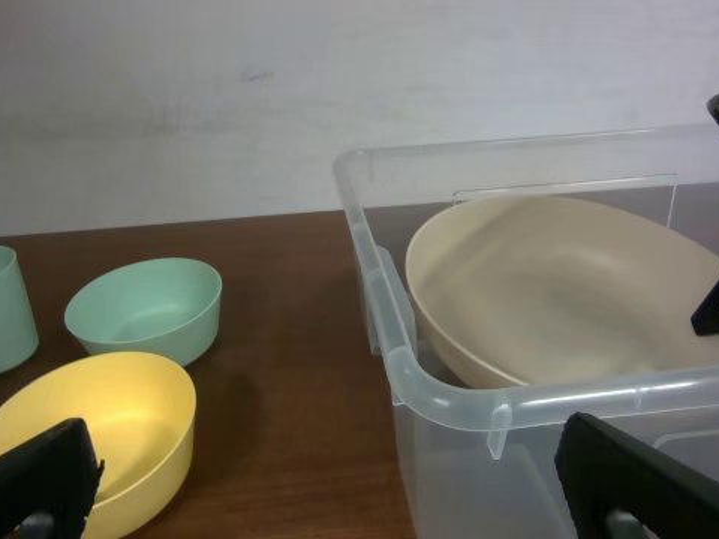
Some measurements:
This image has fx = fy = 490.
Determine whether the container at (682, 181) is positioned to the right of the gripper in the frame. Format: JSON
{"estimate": true}
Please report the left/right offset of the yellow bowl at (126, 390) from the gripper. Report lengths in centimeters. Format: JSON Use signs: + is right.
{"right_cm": -13.4}
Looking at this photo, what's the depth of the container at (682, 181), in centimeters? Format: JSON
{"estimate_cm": 40.3}
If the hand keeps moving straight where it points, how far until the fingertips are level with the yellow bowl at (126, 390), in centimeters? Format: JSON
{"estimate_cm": 17.9}
